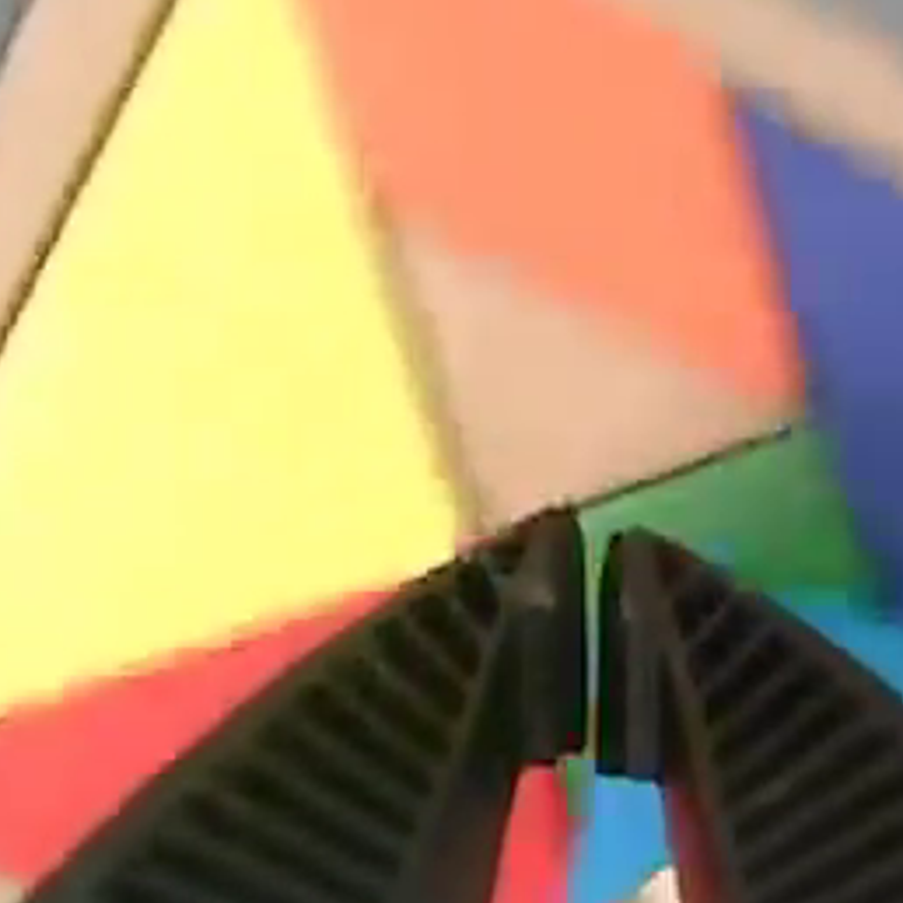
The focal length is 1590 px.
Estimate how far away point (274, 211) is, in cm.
16.4
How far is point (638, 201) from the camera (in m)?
0.16
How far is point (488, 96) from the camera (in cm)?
16.2
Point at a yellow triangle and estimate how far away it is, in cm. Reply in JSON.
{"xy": [194, 460], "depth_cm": 16.6}
